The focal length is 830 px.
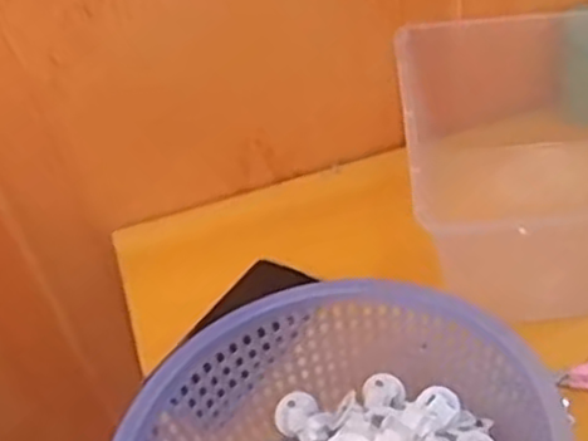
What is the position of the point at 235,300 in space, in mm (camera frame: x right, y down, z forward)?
(-49, 72, 766)

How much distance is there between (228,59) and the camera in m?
0.769

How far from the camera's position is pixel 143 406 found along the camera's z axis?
57.1 centimetres

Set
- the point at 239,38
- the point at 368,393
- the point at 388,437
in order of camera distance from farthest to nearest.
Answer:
the point at 239,38 > the point at 368,393 > the point at 388,437

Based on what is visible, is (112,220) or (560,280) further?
(112,220)

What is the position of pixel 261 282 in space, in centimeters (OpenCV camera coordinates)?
(-2.6, 5.4, 75.4)

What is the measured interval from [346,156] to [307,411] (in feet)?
1.017

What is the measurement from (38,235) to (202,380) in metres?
0.318

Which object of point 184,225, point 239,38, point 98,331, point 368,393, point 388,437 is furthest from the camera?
point 98,331

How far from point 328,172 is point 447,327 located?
0.999 feet

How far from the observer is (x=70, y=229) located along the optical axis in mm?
848

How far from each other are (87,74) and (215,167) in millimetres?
151

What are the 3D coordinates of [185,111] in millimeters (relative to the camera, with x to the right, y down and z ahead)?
(-96, -100, 792)

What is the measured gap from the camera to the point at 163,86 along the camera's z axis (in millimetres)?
771

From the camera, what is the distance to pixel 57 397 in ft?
3.221

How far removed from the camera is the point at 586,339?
0.664 metres

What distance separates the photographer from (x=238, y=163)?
0.836 metres

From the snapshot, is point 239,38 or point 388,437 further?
point 239,38

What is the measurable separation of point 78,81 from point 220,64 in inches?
4.65

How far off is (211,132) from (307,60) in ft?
0.371

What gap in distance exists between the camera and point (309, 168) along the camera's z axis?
85.4 centimetres

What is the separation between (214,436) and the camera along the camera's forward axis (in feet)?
2.016

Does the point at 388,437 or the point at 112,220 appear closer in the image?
the point at 388,437
